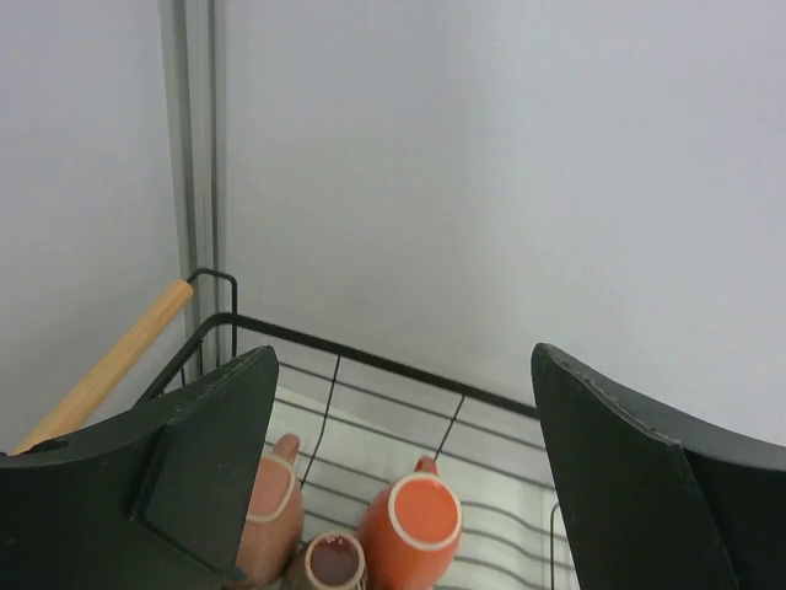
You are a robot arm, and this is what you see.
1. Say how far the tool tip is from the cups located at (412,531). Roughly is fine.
25 centimeters.
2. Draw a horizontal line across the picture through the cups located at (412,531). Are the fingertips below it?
No.
